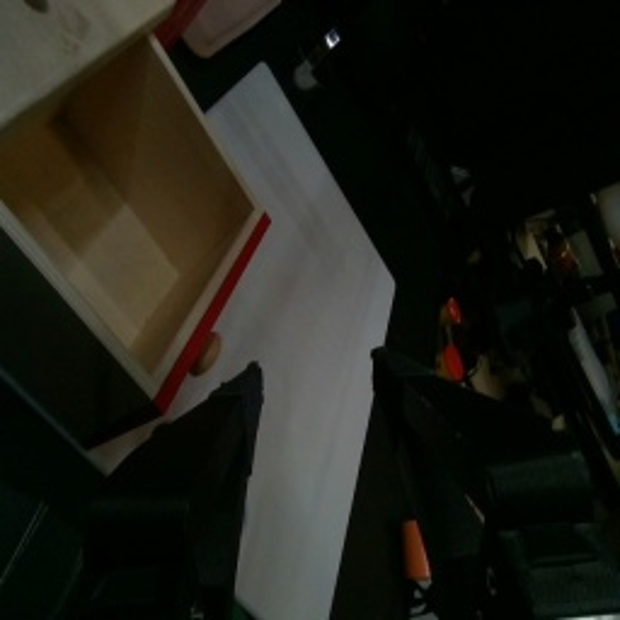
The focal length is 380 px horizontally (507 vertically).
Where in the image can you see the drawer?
[122, 207]

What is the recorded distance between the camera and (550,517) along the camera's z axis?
0.071 metres

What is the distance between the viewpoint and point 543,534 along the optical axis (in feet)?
0.231

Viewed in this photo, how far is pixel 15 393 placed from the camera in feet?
0.649

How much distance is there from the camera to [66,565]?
0.543 feet

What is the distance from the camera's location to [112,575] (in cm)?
6.9

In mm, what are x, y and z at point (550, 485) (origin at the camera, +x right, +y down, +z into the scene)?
(46, 24, 71)

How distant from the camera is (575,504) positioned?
7.1 cm

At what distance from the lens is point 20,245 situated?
0.432 feet

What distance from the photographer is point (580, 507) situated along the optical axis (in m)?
0.071

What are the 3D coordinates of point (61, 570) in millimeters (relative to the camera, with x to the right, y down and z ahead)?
(-109, 84, 164)
